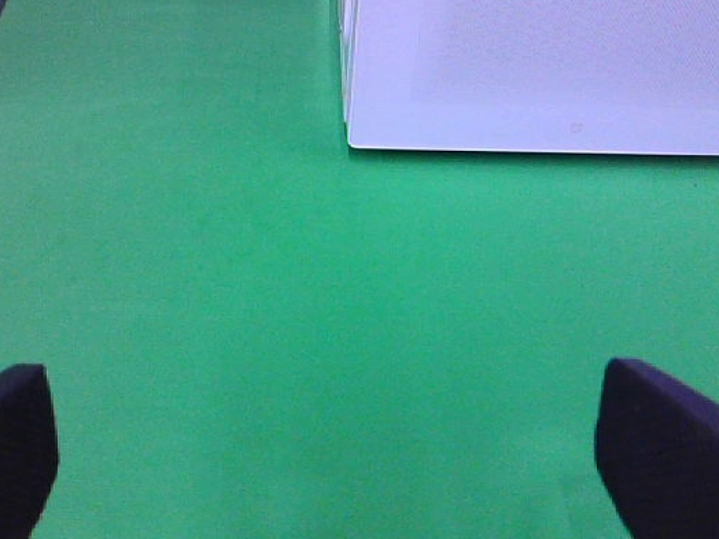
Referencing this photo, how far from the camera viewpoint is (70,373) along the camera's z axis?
39.6 cm

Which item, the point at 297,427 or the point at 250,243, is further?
the point at 250,243

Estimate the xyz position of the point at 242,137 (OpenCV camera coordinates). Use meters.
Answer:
(-0.093, -0.105, 0.530)

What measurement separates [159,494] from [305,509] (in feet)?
0.248

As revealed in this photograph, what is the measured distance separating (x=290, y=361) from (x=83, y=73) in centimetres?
35.0

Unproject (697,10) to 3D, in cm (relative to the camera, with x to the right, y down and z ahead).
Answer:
(21.3, -16.4, 43.3)

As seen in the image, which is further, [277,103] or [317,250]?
[277,103]

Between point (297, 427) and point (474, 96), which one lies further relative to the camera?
point (474, 96)

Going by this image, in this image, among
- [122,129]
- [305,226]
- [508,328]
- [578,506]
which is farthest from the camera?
[122,129]

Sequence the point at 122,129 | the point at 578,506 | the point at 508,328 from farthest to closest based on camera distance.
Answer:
1. the point at 122,129
2. the point at 508,328
3. the point at 578,506

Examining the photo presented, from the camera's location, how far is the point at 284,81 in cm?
57.6

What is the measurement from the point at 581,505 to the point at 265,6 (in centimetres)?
52.1

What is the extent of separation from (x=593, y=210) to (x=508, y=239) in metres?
0.069

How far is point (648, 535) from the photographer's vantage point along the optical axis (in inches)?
4.39

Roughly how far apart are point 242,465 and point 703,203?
1.192 feet

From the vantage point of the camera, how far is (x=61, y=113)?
54.6 centimetres

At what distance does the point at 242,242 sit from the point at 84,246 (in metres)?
0.107

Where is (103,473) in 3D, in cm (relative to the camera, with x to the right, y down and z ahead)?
(-13.5, 10.7, 36.0)

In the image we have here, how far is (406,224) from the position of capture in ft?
1.556

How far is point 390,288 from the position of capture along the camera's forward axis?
1.441ft

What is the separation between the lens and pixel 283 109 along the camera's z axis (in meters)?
0.552

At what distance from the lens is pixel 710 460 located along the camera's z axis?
0.095 m

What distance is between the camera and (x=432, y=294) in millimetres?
437
